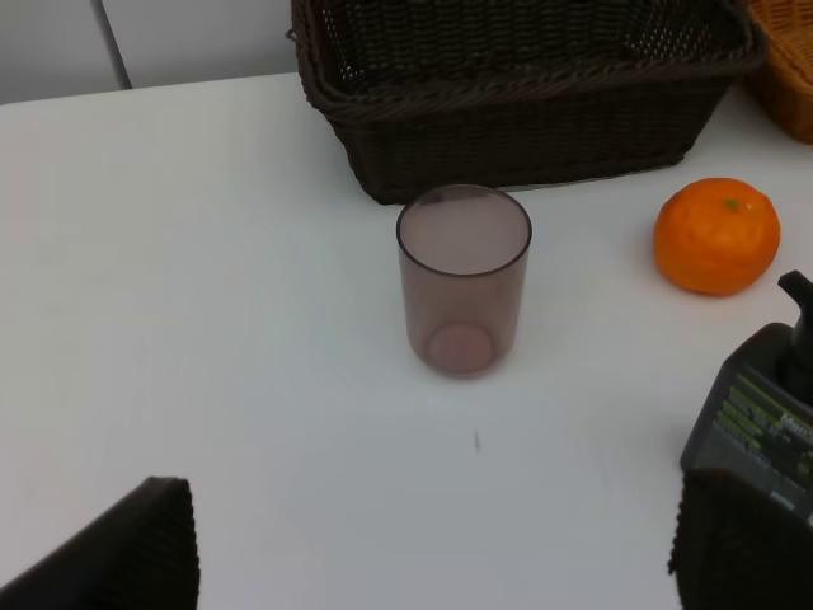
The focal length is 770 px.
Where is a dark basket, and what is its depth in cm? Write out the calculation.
Location: (438, 92)
Edge pixels: (310, 101), (717, 101)
Size in pixels = 717 - 310 = 407 px
Real size ≈ 26.7 cm
Distance = focal length · real size / size in pixels = 770 · 26.7 / 407 = 50.5 cm
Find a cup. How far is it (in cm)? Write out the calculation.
Location: (464, 235)
Edge pixels: (464, 186), (464, 375)
Size in pixels = 375 - 186 = 189 px
Real size ≈ 10.9 cm
Distance = focal length · real size / size in pixels = 770 · 10.9 / 189 = 44.4 cm
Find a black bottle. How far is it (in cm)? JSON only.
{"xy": [752, 431], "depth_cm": 34.7}
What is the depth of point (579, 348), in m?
0.47
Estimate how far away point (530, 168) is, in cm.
54.3
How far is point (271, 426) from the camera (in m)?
0.44
